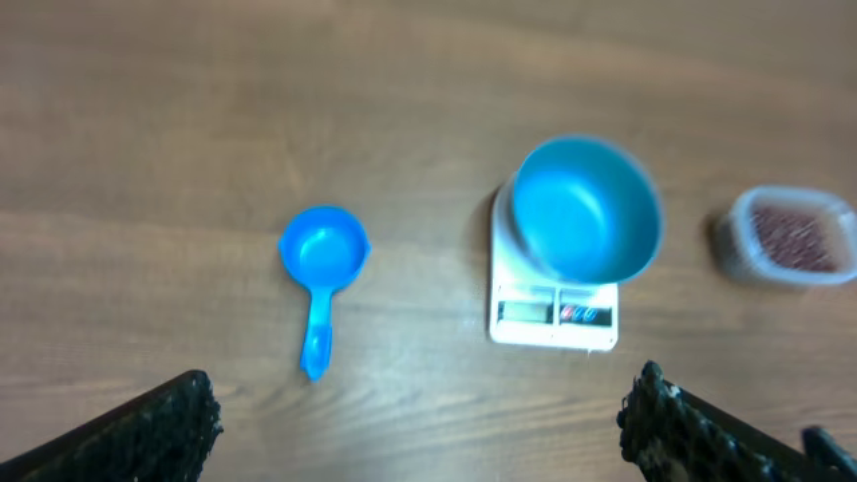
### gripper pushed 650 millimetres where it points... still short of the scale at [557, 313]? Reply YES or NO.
NO

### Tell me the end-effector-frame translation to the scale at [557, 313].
147 millimetres right; 223 millimetres down; 344 millimetres forward

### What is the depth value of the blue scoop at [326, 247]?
476 millimetres

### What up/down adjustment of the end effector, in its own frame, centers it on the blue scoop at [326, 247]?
142 millimetres down

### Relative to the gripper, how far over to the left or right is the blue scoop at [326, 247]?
114 millimetres left

